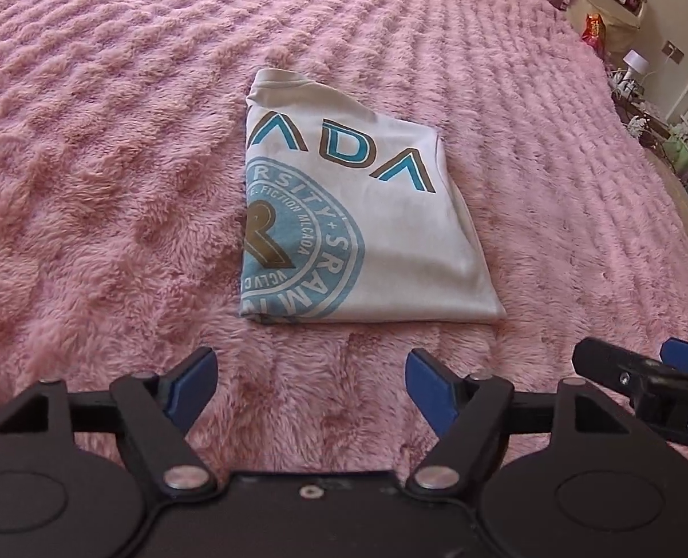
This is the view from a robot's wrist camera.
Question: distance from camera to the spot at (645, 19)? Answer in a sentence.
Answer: Its depth is about 164.1cm.

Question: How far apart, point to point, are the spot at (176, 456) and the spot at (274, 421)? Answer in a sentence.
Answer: I'd say 18.2cm.

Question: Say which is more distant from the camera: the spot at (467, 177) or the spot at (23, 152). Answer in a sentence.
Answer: The spot at (467, 177) is further.

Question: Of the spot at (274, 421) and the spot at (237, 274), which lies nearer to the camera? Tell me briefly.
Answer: The spot at (274, 421), by the look of it.

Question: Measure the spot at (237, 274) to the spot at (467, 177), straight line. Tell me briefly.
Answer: About 31.1cm, straight-line.

